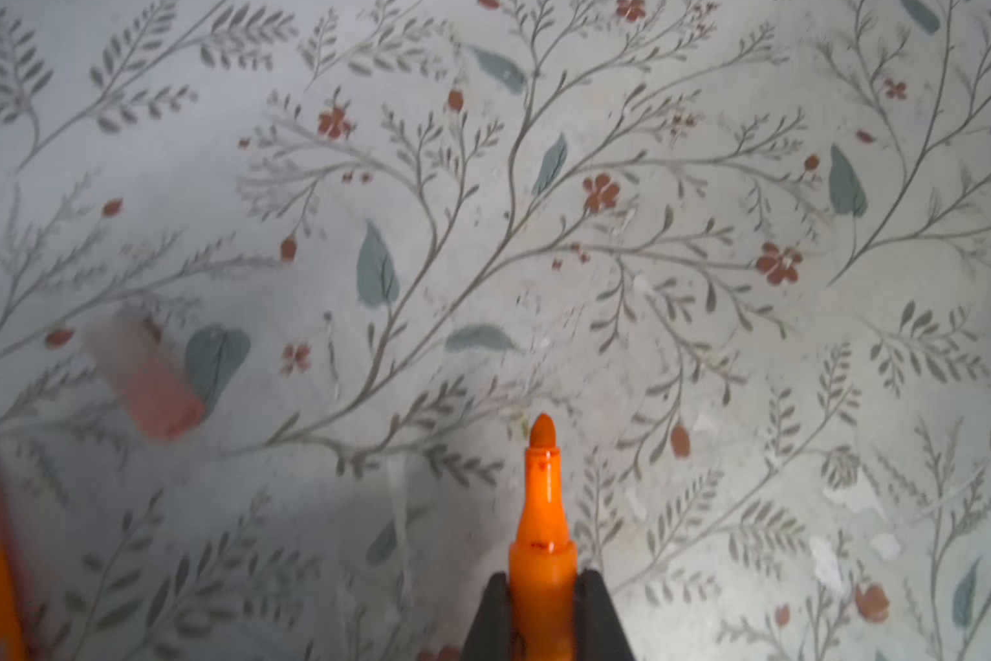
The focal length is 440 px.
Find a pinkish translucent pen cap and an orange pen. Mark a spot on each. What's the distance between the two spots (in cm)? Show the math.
Pinkish translucent pen cap: pixel (163, 405), depth ≈ 13.5 cm
Orange pen: pixel (543, 548), depth ≈ 9.0 cm
Difference across the image ≈ 12.0 cm
Depth difference = 13.5 − 9.0 = 4.5 cm
Distance = √(difference across the image² + depth difference²) = √(12.0² + 4.5²) = 12.8 cm
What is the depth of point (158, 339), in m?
0.142
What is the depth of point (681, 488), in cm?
14.9
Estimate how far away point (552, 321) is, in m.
0.158
